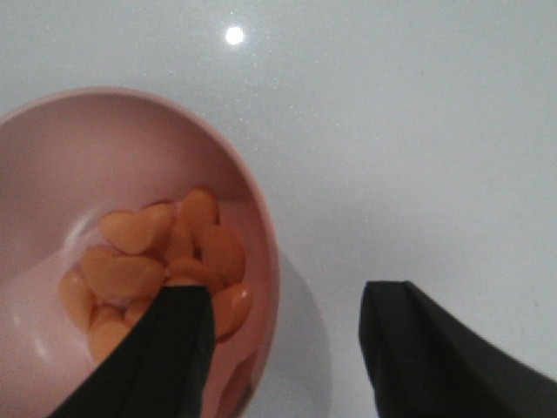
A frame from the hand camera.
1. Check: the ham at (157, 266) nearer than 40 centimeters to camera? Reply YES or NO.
YES
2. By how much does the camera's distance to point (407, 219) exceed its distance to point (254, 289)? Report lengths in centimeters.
Relative to point (254, 289), point (407, 219) is further back by 2.7 centimeters.
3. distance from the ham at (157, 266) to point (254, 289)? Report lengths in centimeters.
Between the ham at (157, 266) and point (254, 289), the distance is 4.5 centimeters.
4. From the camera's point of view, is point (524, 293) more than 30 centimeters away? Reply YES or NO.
NO
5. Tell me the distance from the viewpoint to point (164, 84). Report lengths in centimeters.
The image puts point (164, 84) at a depth of 22.0 centimeters.
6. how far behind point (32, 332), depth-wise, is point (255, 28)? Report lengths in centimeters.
The depth gap between point (32, 332) and the farther point (255, 28) is 3.9 centimeters.
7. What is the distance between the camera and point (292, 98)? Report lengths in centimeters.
Point (292, 98) sits 21.3 centimeters from the camera.
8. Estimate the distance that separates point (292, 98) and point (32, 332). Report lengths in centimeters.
Straight-line distance, point (292, 98) to point (32, 332): 15.6 centimeters.
